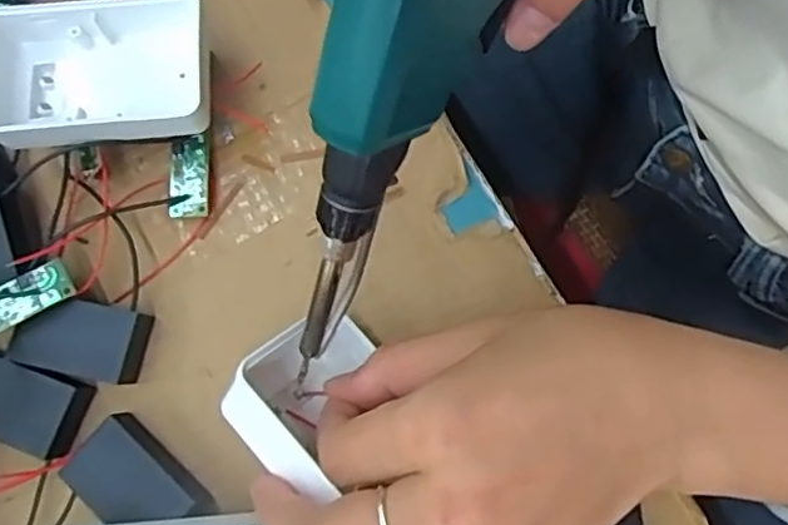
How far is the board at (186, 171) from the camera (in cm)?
31.4
